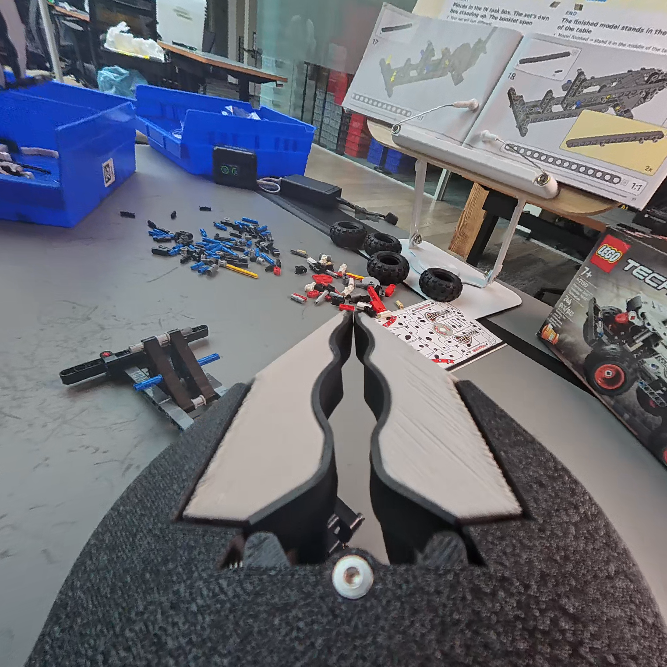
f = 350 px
[request] Please compute the straight-line distance between the spot at pixel [461, 151] and the spot at pixel [234, 88]. [centimetres] Round it.
[reply] Straight line: 551cm.
[request] Does the spot at pixel [291, 492] appear closer to the camera than the spot at pixel [234, 88] in this picture? (Y/N)
[reply] Y
[request] what is distance of the spot at pixel [306, 531] to the camera
[centimetres] Round it.
[reply] It's 7cm away.
[request] The spot at pixel [461, 151] is how far from the camera (centimetres)? Round it.
[reply] Estimated at 39cm.
[request] is the spot at pixel [427, 10] more distant from the lens than the spot at pixel [609, 381]
(Y/N)
[reply] Y
[request] Camera-to-spot at pixel [132, 144] range (centimetres)? Round it.
[reply] I'd estimate 60cm.
[request] I'd like to know the distance between the spot at pixel [609, 381] and the spot at pixel [427, 10]. [centimetres] Round it.
[reply] My estimate is 49cm.
